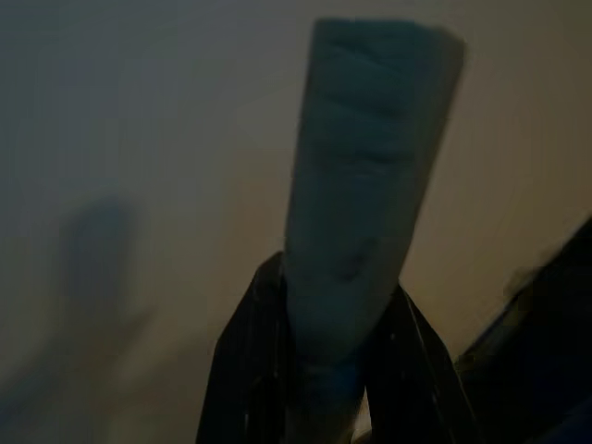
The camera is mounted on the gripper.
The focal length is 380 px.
how far past the spot at pixel (406, 124) is the spot at pixel (120, 231), depth-wise
No need to be exact.
11 centimetres.
The spot at pixel (349, 265) — depth? No need to be exact.
6 centimetres.
What depth would a depth sensor at the camera report for the spot at pixel (272, 340)? No need to be exact.
7 centimetres.
How far away does the spot at pixel (316, 122) sit from the point where this was shot? No need to be exact.
6 centimetres.
Could you tell me how far apart the spot at pixel (272, 340) and the spot at pixel (349, 265) really are? No need to be exact.
2 centimetres.
Tell me how far into the scene the spot at pixel (367, 221) sits, measured from the camera. No need to be exact.
6 centimetres.
distance the spot at pixel (240, 317) and the spot at pixel (316, 122)
No need to be exact.
4 centimetres.
